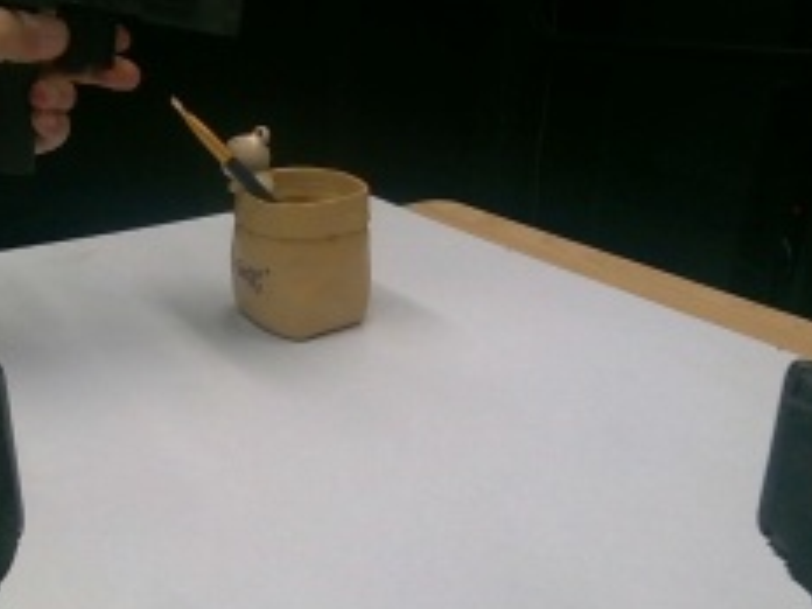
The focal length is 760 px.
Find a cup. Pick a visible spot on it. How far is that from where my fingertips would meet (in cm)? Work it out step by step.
Where the fingertips would meet: at (377, 380), depth ≈ 11.2 cm
Cup: at (299, 239), depth ≈ 39.1 cm
Forward = object depth - fingertip depth = 39.1 - 11.2 = 27.9 cm
Right of the fingertips ≈ -1.8 cm
Down from the fingertips ≈ -5.6 cm
Straight-line distance = √(forward² + right² + down²) = √(27.9² + (-1.8)² + (-5.6)²) = 28.5 cm
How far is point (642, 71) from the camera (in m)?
1.356
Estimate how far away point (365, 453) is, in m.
0.316
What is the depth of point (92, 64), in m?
0.369
